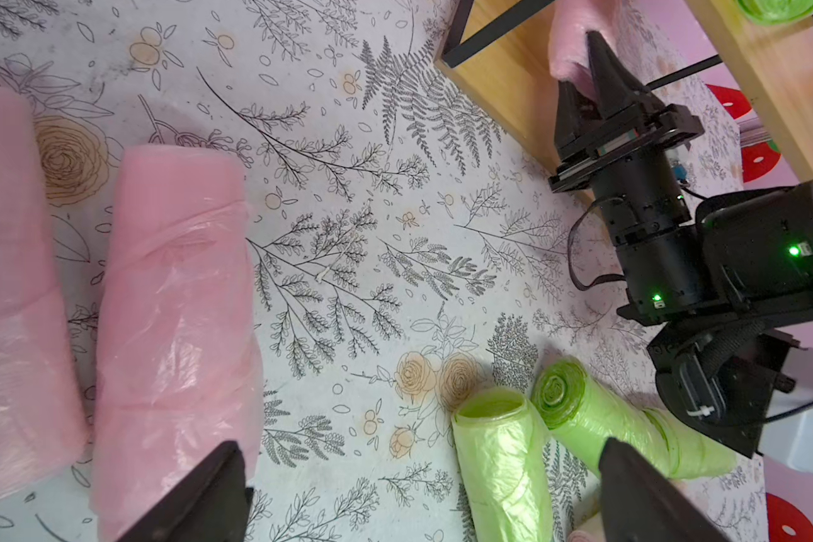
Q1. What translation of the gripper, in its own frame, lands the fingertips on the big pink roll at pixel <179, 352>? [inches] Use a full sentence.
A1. Shift 3.8 inches to the left, 1.2 inches down and 2.4 inches forward.

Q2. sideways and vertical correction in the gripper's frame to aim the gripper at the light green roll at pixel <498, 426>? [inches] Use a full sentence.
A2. The gripper should go 1.6 inches to the right and 5.5 inches down.

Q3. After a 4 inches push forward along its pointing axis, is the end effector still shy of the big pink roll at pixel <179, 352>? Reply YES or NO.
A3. NO

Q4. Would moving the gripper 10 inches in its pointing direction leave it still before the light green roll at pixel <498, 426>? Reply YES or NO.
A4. NO

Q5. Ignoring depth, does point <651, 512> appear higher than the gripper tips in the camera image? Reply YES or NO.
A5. NO.

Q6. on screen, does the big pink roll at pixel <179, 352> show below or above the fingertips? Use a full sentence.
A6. In the frame, the big pink roll at pixel <179, 352> is above the fingertips.

